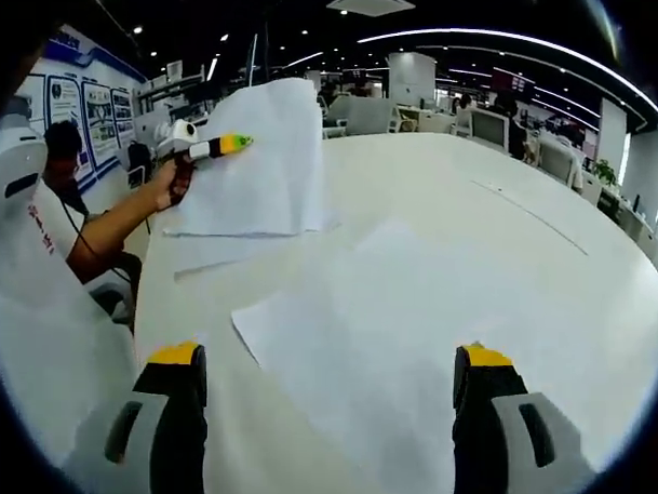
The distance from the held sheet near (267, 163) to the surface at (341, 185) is 12.7 cm.
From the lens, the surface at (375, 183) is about 35.8 cm away.
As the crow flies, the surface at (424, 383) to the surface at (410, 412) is 2.2 cm.
